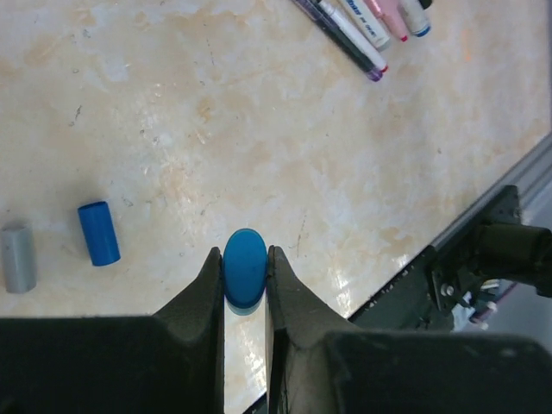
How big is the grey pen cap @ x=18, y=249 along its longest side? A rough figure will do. Maybe 31 mm.
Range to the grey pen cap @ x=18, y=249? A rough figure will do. It's about 171 mm away.
